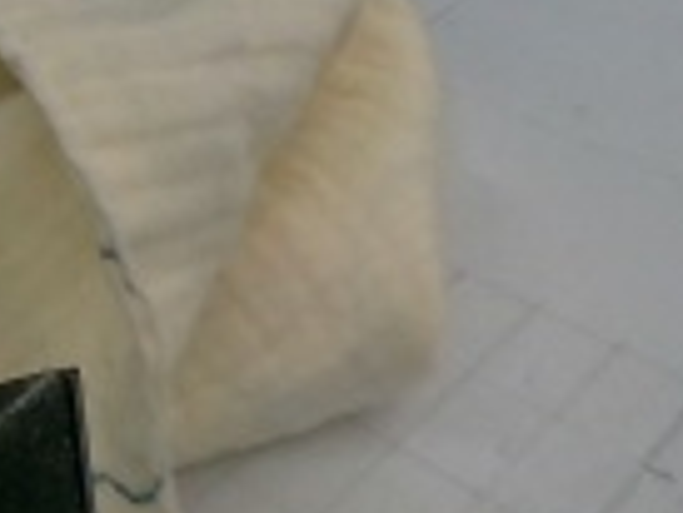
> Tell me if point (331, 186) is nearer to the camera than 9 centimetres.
no
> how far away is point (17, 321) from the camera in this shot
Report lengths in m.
I'd say 0.176 metres.
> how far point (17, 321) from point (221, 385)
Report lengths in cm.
roughly 3.4 centimetres
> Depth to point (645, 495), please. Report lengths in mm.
Approximately 186 millimetres.
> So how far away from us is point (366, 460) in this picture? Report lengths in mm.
195 millimetres, roughly.
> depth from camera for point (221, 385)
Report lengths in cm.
Roughly 18.1 centimetres.
